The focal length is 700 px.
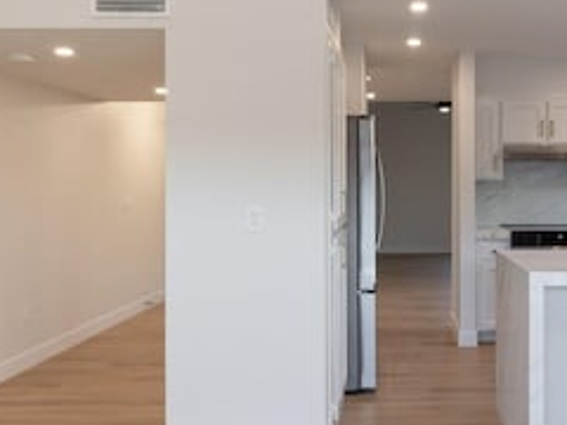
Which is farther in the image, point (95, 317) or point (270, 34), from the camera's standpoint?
point (95, 317)

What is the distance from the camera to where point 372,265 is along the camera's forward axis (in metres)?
4.46

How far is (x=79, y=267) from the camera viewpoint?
21.0ft

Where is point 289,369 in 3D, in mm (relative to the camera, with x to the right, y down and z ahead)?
(49, 767, 3485)

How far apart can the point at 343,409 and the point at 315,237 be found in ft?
4.21

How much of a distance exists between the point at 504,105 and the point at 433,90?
91.6 inches

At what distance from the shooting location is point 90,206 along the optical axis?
21.5 feet

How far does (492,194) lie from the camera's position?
6.16 meters

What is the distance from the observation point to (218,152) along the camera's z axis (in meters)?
3.49

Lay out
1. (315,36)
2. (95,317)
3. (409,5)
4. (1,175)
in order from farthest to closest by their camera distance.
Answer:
(95,317) > (1,175) > (409,5) > (315,36)

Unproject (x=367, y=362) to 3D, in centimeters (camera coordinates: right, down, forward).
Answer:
(56, 96, 449)

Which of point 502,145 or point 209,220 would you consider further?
point 502,145

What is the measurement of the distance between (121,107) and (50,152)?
4.73 ft

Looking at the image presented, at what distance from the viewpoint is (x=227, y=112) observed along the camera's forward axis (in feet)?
11.4

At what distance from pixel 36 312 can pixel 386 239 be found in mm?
8866

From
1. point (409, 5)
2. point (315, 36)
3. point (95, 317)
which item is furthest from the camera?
point (95, 317)

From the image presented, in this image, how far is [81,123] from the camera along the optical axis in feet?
20.6

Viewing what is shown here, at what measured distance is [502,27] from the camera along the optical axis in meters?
4.59

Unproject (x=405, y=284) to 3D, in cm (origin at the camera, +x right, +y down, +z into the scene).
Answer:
(170, 99, 946)

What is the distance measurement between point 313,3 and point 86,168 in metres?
3.58

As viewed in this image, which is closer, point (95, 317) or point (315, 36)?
point (315, 36)

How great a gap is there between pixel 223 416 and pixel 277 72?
5.61 feet

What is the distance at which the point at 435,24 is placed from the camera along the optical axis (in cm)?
458
